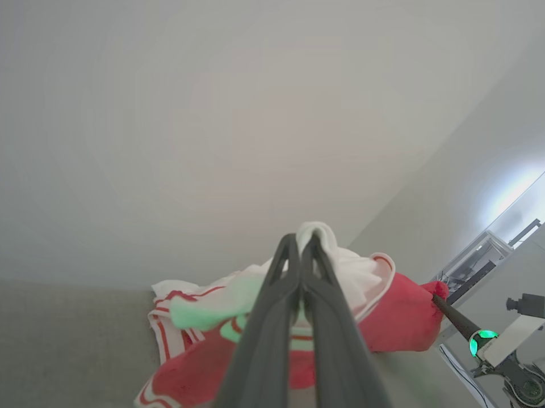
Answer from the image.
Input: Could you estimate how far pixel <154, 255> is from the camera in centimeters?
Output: 44.6 cm
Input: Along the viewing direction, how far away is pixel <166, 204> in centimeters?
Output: 40.4 cm
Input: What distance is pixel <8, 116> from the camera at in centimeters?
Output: 28.0 cm
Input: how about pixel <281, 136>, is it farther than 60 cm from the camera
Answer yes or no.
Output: no
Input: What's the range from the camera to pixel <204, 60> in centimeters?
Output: 30.6 cm
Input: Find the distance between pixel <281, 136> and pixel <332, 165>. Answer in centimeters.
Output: 12.0 cm
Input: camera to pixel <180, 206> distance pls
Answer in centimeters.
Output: 41.4 cm
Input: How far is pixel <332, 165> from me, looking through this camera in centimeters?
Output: 47.5 cm
